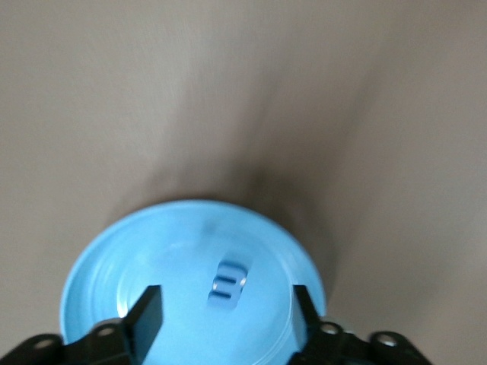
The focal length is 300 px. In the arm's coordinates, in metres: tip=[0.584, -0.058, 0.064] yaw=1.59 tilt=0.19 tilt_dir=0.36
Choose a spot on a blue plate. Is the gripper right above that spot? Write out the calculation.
Blue plate: pixel (227, 266)
Going straight down, the gripper lands at: (226, 245)
Offset right in the image ≈ 0.000 m
Offset up in the image ≈ -0.017 m
Image right, in the arm's axes = (cos(yaw), sin(yaw)) = (cos(1.59), sin(1.59)) = (-0.019, 1.000)
Image up, in the arm's axes = (-sin(yaw), cos(yaw)) = (-1.000, -0.019)
Move = offset right × image right + offset up × image up = 0.000 × (-0.019, 1.000) + (-0.017) × (-1.000, -0.019) = (0.017, 0.000) m
Goal = tip + move = (0.584, -0.058) + (0.017, 0.000) = (0.601, -0.058) m
Distance to move = √(0.017² + 0.000²) = 0.017 m
Lined up (within 0.02 m)? 0.017 < 0.02, so yes
